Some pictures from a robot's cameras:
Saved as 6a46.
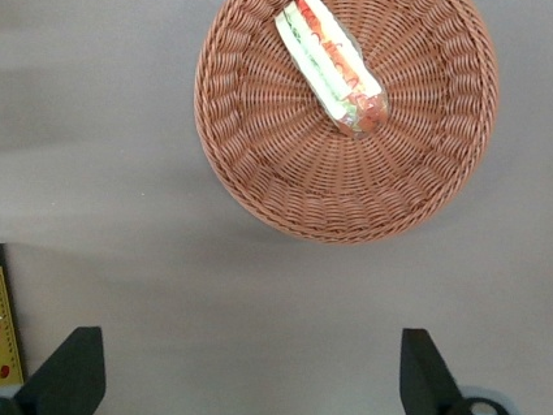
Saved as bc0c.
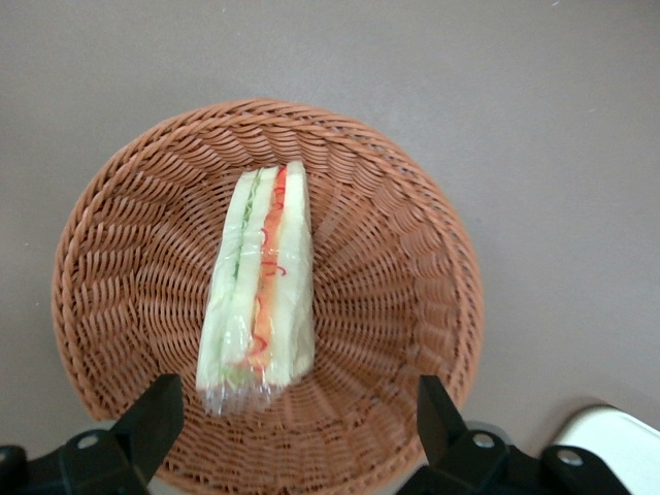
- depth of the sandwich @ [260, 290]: 21.5 cm
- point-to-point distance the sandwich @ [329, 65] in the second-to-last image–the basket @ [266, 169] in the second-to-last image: 15.5 cm
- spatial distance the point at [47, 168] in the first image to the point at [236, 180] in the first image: 22.5 cm
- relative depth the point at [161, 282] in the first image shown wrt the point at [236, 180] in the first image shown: 9.2 cm
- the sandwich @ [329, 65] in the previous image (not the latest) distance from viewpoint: 42.5 cm
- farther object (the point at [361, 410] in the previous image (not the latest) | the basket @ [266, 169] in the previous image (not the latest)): The point at [361, 410] in the previous image (not the latest)
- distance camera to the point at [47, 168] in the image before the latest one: 57.2 cm
